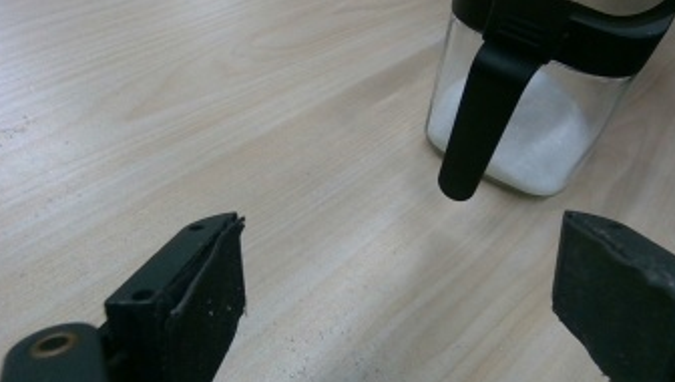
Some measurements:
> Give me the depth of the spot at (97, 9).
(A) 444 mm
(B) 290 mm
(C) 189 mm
B
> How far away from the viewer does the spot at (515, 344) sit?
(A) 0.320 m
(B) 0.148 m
B
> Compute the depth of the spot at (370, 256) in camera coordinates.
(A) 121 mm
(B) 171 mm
B
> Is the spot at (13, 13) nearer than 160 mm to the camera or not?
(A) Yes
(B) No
B
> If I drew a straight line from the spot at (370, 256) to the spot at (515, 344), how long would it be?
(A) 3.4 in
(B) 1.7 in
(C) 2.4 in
C
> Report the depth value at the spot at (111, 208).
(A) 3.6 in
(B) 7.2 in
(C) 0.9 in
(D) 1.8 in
B
